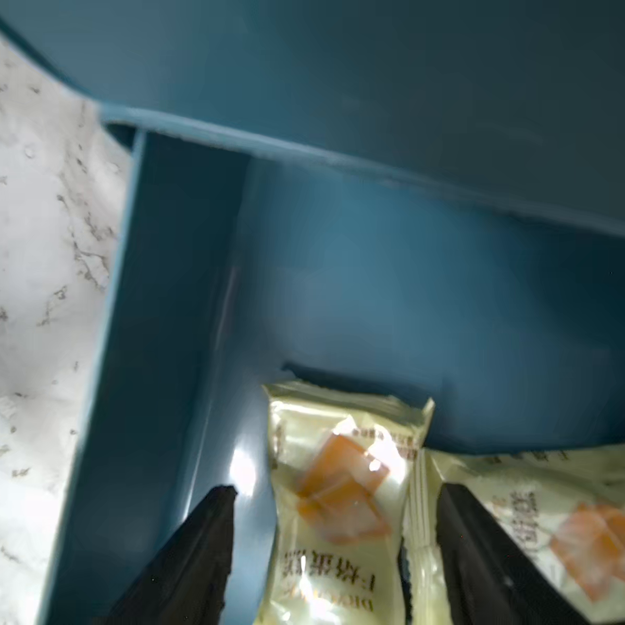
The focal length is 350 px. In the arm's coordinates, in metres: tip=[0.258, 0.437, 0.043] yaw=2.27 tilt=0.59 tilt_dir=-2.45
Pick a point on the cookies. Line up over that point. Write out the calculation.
Cookies: at (339, 475)
Going straight down, the gripper lands at: (329, 506)
Offset right in the image ≈ 0.004 m
Offset up in the image ≈ 0.007 m
Image right, in the arm's axes = (cos(yaw), sin(yaw)) = (cos(2.27), sin(2.27)) = (-0.644, 0.765)
Image up, in the arm's axes = (-sin(yaw), cos(yaw)) = (-0.765, -0.644)
Move = offset right × image right + offset up × image up = 0.004 × (-0.644, 0.765) + 0.007 × (-0.765, -0.644) = (-0.008, -0.001) m
Target = tip + move = (0.258, 0.437) + (-0.008, -0.001) = (0.250, 0.436) m
Length of the move = √((-0.008)² + (-0.001)²) = 0.008 m
Lined up before the move (within 0.02 m)? 0.008 < 0.02, so yes
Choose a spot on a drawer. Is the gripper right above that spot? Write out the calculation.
Drawer: at (160, 303)
Going straight down, the gripper lands at: (329, 506)
Offset right in the image ≈ -0.043 m
Offset up in the image ≈ 0.050 m
Image right, in the arm's axes = (cos(yaw), sin(yaw)) = (cos(2.27), sin(2.27)) = (-0.644, 0.765)
Image up, in the arm's axes = (-sin(yaw), cos(yaw)) = (-0.765, -0.644)
Move = offset right × image right + offset up × image up = -0.043 × (-0.644, 0.765) + 0.050 × (-0.765, -0.644) = (-0.011, -0.065) m
Target = tip + move = (0.258, 0.437) + (-0.011, -0.065) = (0.247, 0.372) m
Length of the move = √((-0.011)² + (-0.065)²) = 0.066 m
Lined up (within 0.02 m)? 0.066 ≥ 0.02, so no
